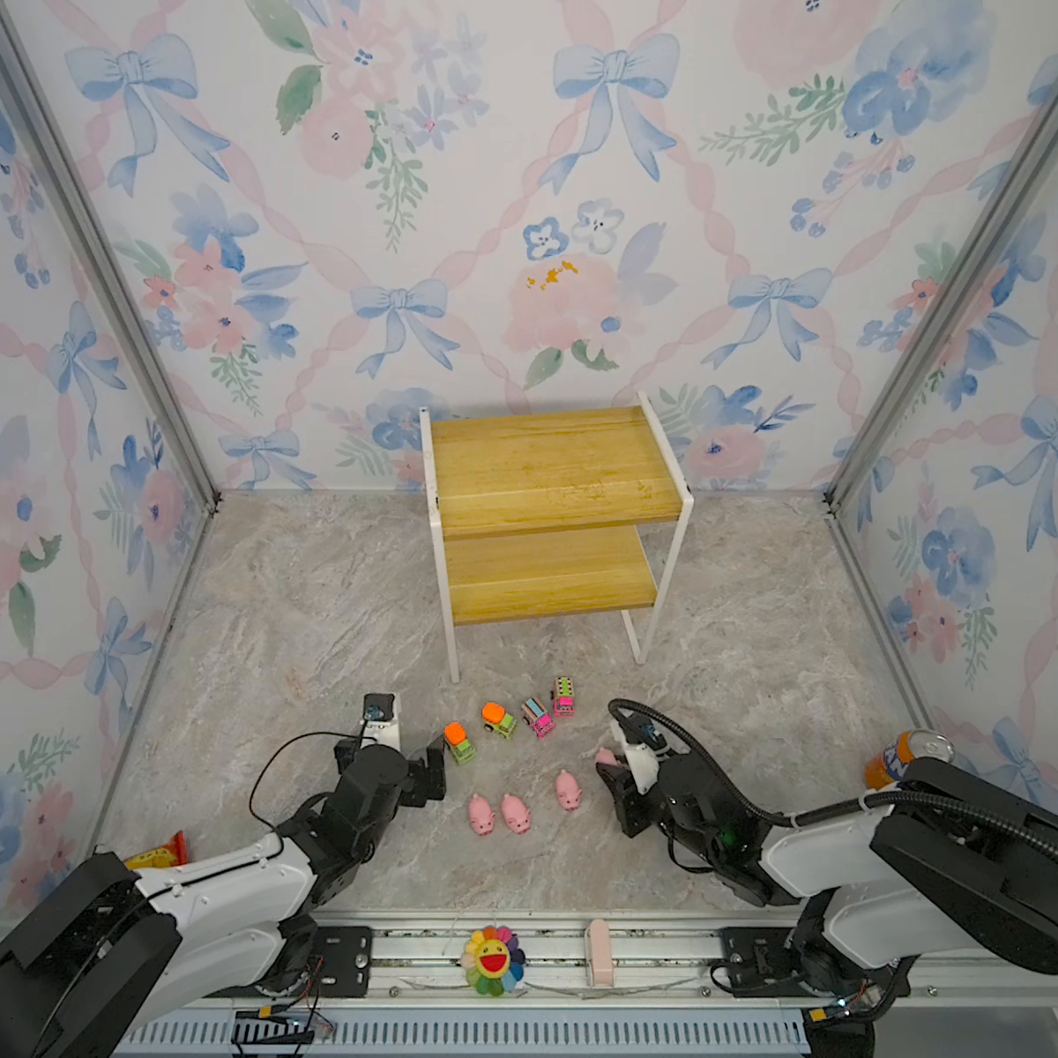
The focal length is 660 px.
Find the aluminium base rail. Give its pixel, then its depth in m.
(707, 987), 0.736 m
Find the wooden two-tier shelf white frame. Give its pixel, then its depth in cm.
(527, 503), 76.1 cm
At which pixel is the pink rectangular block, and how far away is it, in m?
(603, 973), 0.732 m
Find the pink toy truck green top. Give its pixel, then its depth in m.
(565, 701), 0.933 m
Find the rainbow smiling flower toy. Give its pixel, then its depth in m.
(494, 958), 0.751 m
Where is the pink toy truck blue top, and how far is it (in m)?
(533, 711), 0.922 m
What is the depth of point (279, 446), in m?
1.18
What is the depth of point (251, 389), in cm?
108.6
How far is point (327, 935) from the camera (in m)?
0.77
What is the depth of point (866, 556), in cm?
118.0
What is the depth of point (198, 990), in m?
0.56
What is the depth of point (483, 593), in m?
0.89
